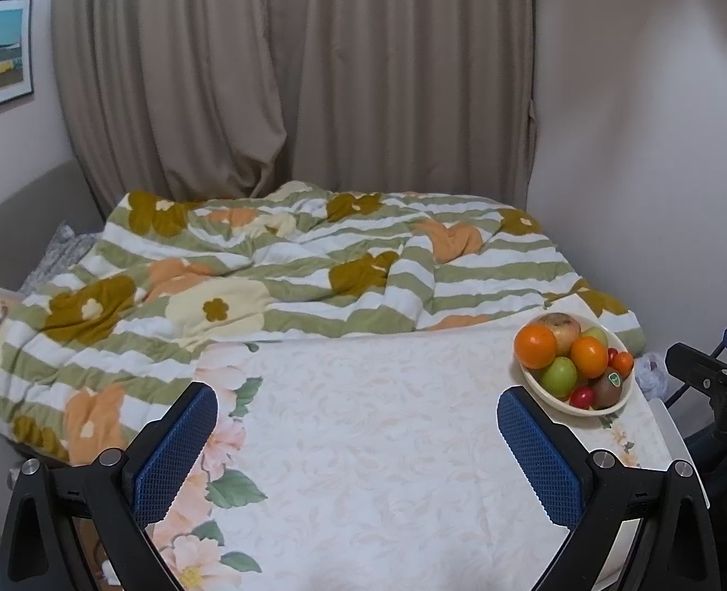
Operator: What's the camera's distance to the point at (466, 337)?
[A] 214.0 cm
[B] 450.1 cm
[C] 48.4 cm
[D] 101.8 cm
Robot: C
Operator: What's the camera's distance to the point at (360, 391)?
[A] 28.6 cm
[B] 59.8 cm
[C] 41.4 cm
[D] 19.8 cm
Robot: C
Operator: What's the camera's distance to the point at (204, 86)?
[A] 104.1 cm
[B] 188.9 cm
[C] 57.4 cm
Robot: A
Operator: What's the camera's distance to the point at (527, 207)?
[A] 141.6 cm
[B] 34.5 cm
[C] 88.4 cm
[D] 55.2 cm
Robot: A
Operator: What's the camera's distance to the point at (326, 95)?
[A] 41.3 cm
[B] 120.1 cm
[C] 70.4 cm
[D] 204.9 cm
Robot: B
